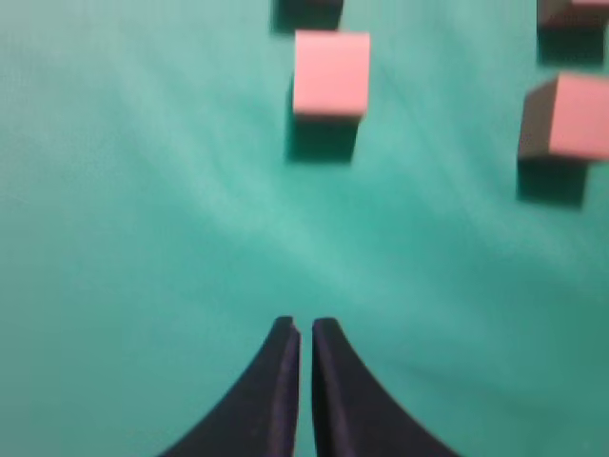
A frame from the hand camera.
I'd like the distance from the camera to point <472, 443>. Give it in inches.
8.7 in.
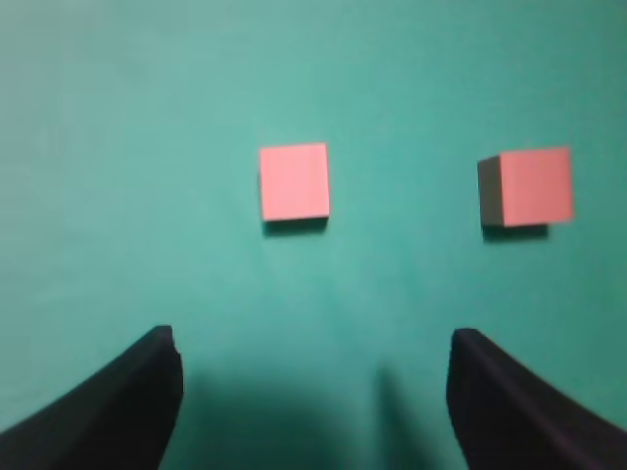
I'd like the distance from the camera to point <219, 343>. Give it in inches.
9.4 in.
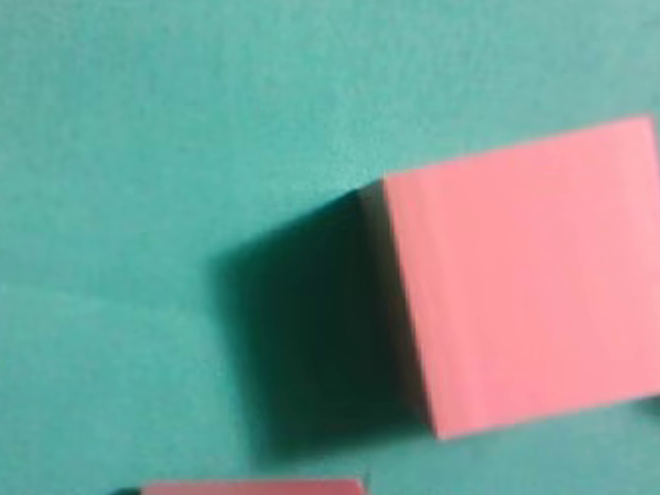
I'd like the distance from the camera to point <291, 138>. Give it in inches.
5.4 in.
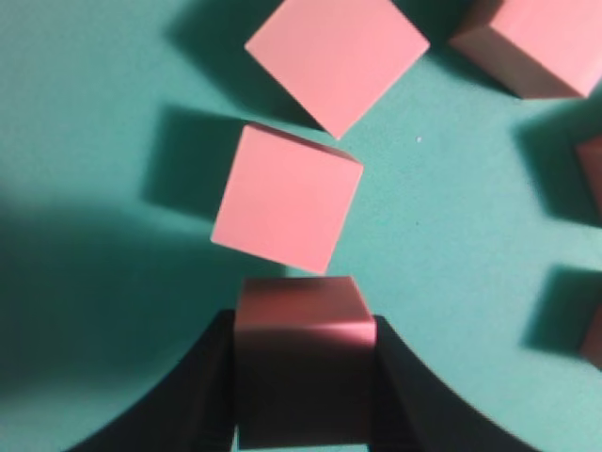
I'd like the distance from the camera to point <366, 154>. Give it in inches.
5.5 in.
